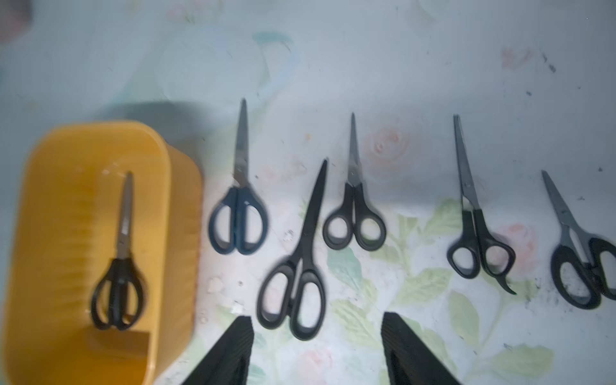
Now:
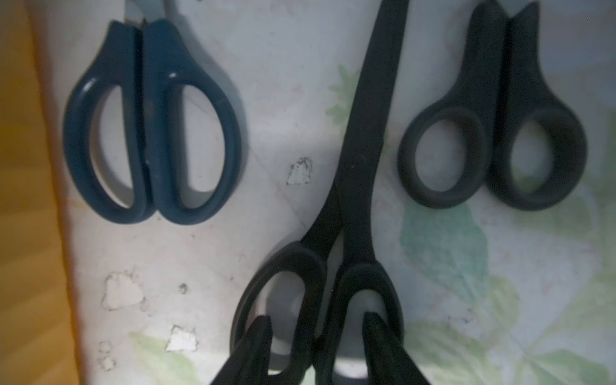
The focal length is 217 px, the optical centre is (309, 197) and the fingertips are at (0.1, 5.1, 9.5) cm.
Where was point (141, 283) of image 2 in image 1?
[223, 281]
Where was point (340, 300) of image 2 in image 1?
[300, 285]
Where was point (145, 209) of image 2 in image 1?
[233, 248]
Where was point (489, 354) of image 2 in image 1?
[367, 316]
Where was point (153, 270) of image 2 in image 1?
[229, 275]
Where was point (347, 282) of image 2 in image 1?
[304, 278]
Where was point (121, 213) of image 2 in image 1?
[222, 250]
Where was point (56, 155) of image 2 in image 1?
[201, 230]
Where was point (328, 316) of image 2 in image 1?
[296, 293]
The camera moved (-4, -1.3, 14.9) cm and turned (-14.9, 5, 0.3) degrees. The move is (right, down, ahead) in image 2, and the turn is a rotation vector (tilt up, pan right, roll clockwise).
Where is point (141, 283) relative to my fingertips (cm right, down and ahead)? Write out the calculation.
Same point in image 1: (223, 281)
Lens distortion: small
Without the rotation = (223, 281) rotated by (14.9, -5, -0.3) degrees = (207, 223)
Disparity in x = 207 − 141 = 66 px
Pixels from centre = 207 − 309 = -102 px
Depth = (focal length × move right − pixels from centre × move ahead) ÷ disparity = (217 × (-4) − (-102) × 14.9) ÷ 66 = (-868 − (-1519.8)) ÷ 66 = 651.8 ÷ 66 = 9.9 cm
Right of the camera ≈ -7.7 cm
Down from the camera ≈ 3.6 cm
Offset = (right, down, depth) − fingertips = (-7.7, 3.6, 9.9) − (0.1, 5.1, 9.5) = (-7.8, -1.5, 0.4) cm
Between the fingers? no
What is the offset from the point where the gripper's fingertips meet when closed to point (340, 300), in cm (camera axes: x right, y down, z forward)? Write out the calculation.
Same point in image 1: (300, 285)
Lens distortion: small, but non-square pixels can throw off triangulation
Depth by eye ≈ 8.8 cm
Right of the camera ≈ 1.2 cm
Down from the camera ≈ 3.9 cm
Offset = (right, down, depth) − fingertips = (1.2, 3.9, 8.8) − (0.1, 5.1, 9.5) = (1.1, -1.2, -0.7) cm
Between the fingers? maybe
